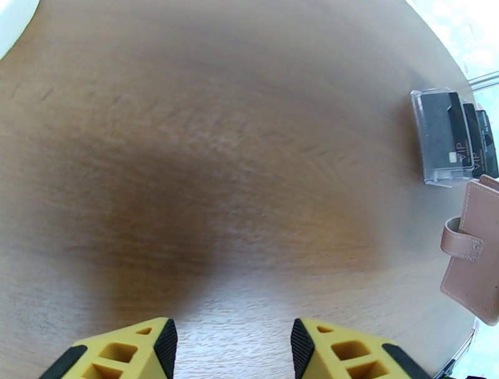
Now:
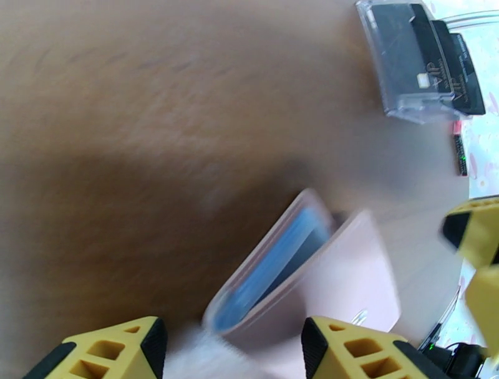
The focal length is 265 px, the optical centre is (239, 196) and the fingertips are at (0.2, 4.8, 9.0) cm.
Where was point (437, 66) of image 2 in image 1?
[463, 145]
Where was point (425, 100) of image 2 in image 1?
[453, 171]
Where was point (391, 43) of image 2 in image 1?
[432, 127]
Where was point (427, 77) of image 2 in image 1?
[455, 155]
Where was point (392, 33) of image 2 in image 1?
[434, 119]
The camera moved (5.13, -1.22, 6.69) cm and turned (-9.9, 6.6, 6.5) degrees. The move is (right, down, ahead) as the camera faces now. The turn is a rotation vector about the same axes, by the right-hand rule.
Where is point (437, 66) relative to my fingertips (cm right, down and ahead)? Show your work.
Match in image 1: (463, 145)
Lens distortion: too large to triangulate
Depth by eye ~ 13.7 cm
Right of the camera ~ 15.6 cm
Down from the camera ~ -10.2 cm
From the fingertips = (right, down, depth) - fingertips = (15.6, -10.2, 13.7) - (0.2, 4.8, 9.0) = (15.4, -15.0, 4.7) cm
Is that point where the fingertips would close? no
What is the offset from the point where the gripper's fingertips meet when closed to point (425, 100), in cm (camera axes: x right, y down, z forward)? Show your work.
Match in image 1: (453, 171)
Lens distortion: too large to triangulate
Depth by eye ~ 15.0 cm
Right of the camera ~ 14.3 cm
Down from the camera ~ -7.3 cm
From the fingertips = (right, down, depth) - fingertips = (14.3, -7.3, 15.0) - (0.2, 4.8, 9.0) = (14.1, -12.1, 6.0) cm
Is that point where the fingertips would close? no
